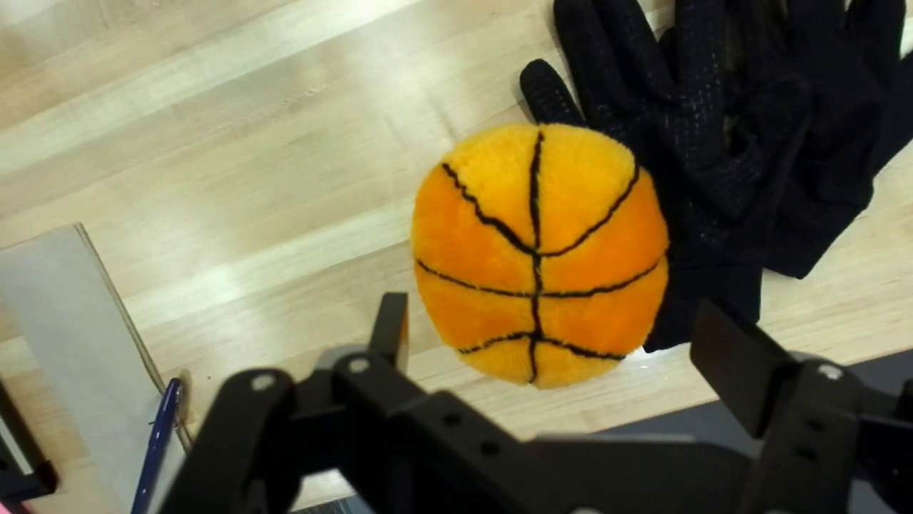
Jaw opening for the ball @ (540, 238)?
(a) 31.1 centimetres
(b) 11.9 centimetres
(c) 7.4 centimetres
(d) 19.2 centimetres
(b)
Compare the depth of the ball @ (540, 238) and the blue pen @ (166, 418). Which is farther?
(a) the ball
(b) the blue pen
(b)
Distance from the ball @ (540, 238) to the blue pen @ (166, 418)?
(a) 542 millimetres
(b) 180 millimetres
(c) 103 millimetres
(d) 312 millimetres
(d)
